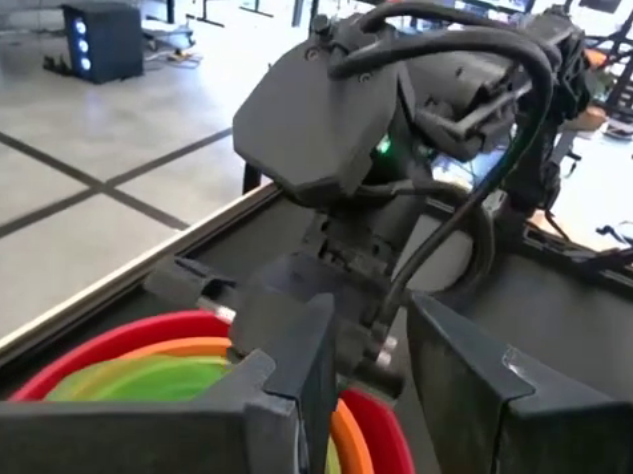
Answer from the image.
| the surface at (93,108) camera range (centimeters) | 295.7 |
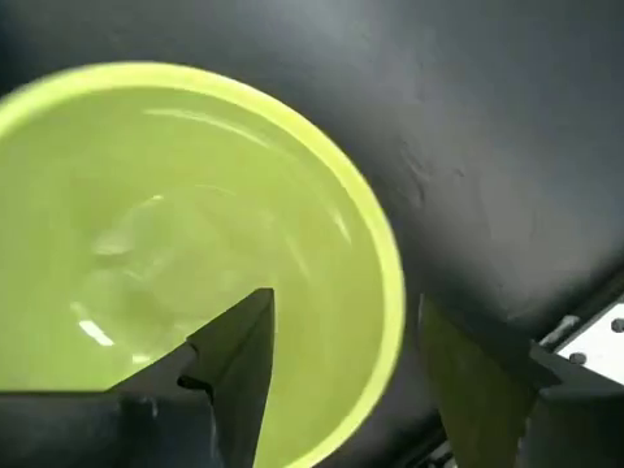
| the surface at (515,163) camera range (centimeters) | 23.6 |
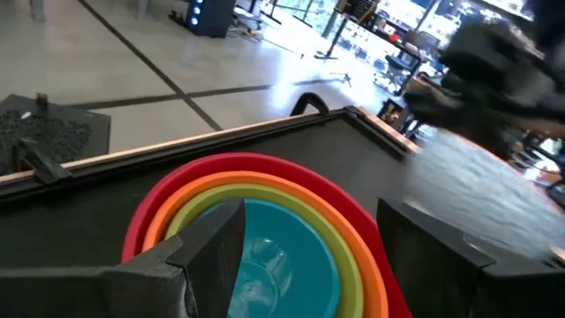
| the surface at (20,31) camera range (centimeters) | 201.9 |
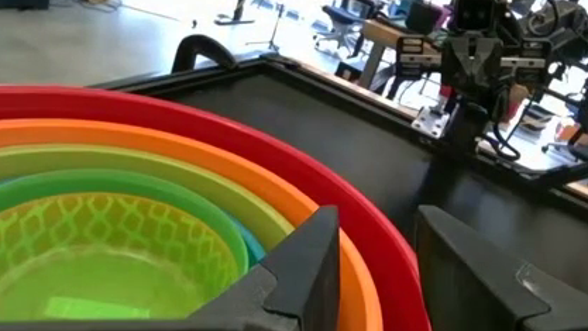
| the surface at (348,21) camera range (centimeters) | 461.6 |
